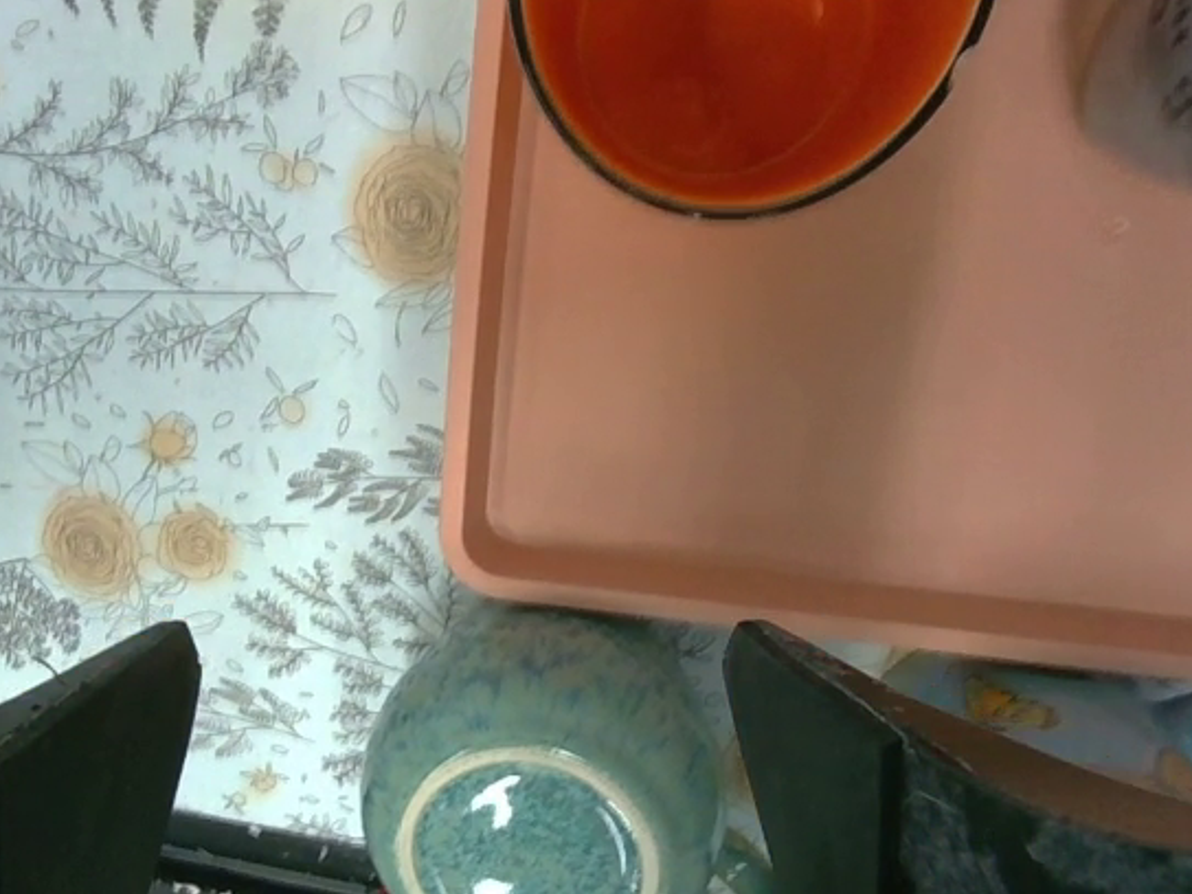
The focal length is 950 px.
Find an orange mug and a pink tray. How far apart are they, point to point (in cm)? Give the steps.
Orange mug: pixel (732, 95), depth: about 25.2 cm
Pink tray: pixel (964, 411), depth: about 26.5 cm
Gap across the image: about 10.8 cm
Depth gap = 26.5 - 25.2 = 1.3 cm
Straight-line distance = sqrt(gap across the image^2 + depth gap^2) = sqrt(10.8^2 + 1.3^2) = 10.9 cm
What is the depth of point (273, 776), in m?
0.366
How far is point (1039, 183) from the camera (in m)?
0.245
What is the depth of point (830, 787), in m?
0.109
